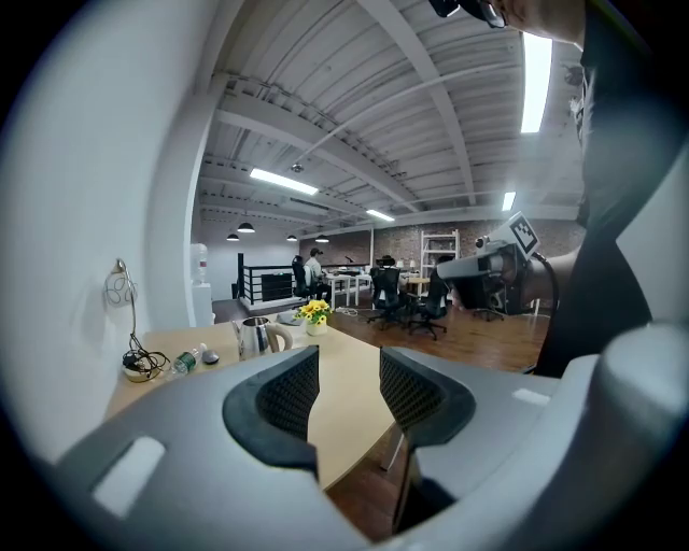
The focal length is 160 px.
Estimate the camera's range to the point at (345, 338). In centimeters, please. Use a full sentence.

From where the picture was taken, the point at (345, 338) is about 79.2 cm away.

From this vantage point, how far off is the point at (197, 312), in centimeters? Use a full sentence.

The camera is separated from the point at (197, 312) by 136.4 cm.

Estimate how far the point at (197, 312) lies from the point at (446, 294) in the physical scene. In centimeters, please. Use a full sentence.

The Euclidean distance from the point at (446, 294) to the point at (197, 312) measures 322.6 cm.

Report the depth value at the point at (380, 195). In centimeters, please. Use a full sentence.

The range from the camera to the point at (380, 195) is 426.9 cm.

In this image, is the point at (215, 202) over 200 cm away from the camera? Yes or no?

yes

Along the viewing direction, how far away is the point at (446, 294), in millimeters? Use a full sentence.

From the viewpoint of this photo, the point at (446, 294) is 2216 mm away.

